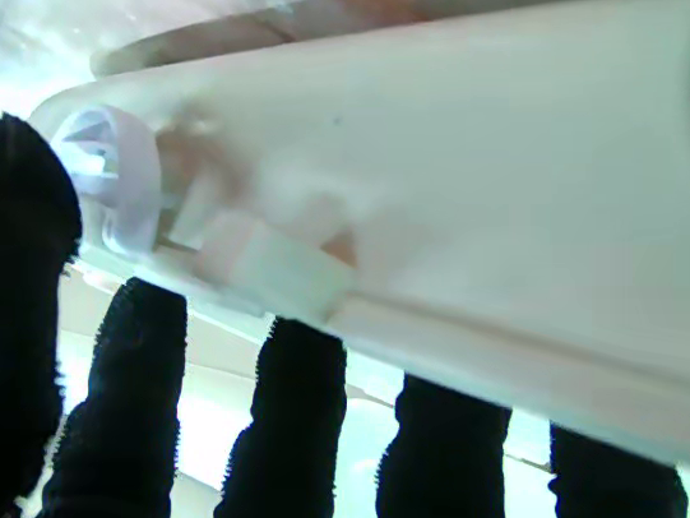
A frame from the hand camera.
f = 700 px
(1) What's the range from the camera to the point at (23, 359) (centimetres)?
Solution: 6.4
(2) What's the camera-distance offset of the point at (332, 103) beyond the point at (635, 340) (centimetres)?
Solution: 3.0
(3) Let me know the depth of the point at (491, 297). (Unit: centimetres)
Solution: 8.6
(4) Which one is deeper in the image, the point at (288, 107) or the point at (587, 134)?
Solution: point at (288, 107)
